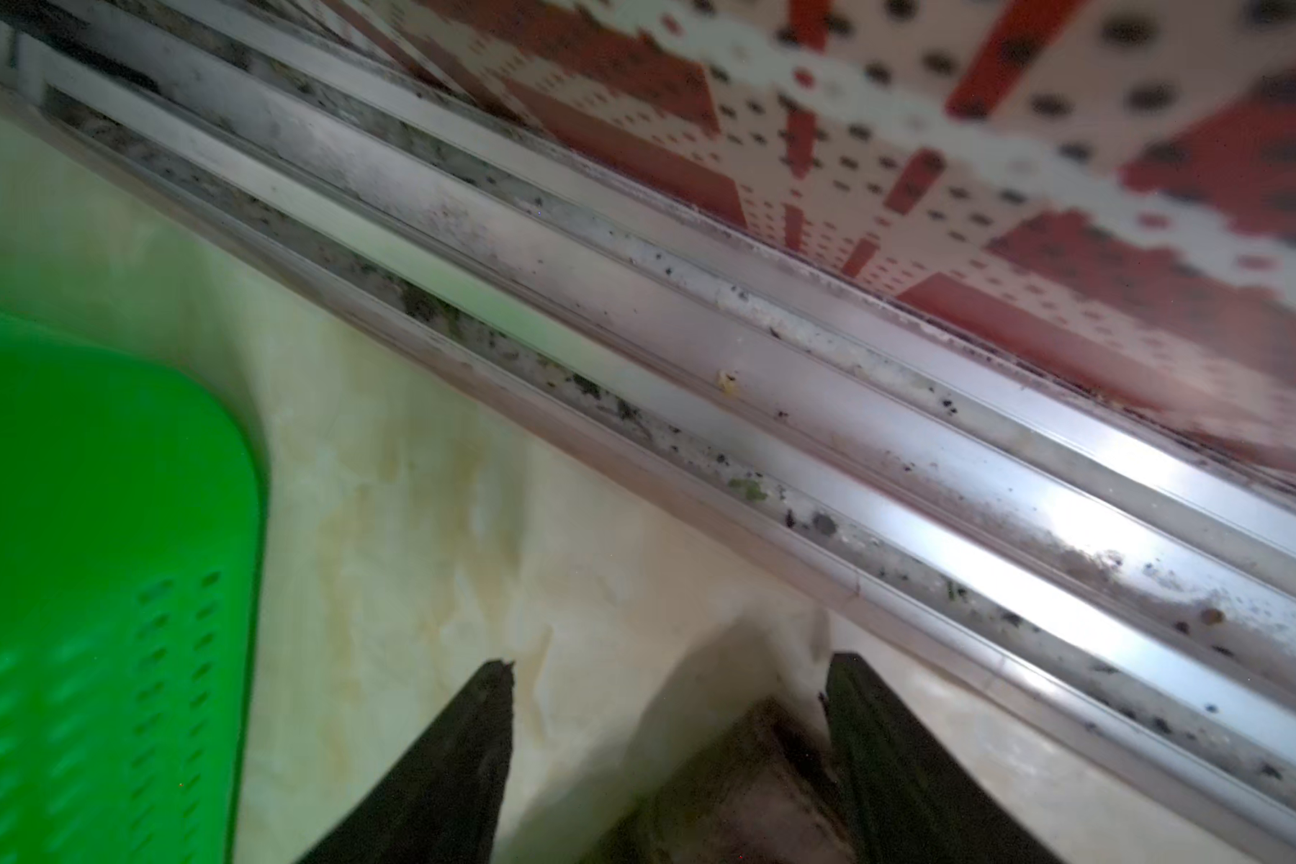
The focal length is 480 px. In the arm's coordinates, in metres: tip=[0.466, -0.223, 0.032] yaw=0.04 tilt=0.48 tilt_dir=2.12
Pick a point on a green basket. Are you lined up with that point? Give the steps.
Green basket: pixel (117, 520)
Where the gripper would land: (683, 663)
Gap right in the image ≈ -0.100 m
Gap up in the image ≈ 0.033 m
Image right, in the arm's axes = (cos(yaw), sin(yaw)) = (cos(0.04), sin(0.04)) = (0.999, 0.040)
Image up, in the arm's axes = (-sin(yaw), cos(yaw)) = (-0.040, 0.999)
Move = gap right × image right + gap up × image up = -0.100 × (0.999, 0.040) + 0.033 × (-0.040, 0.999) = (-0.101, 0.029) m
New position = tip + move = (0.466, -0.223) + (-0.101, 0.029) = (0.365, -0.194) m
Distance to move = √((-0.101)² + 0.029²) = 0.105 m
Lined up (within 0.02 m)? 0.105 ≥ 0.02, so no
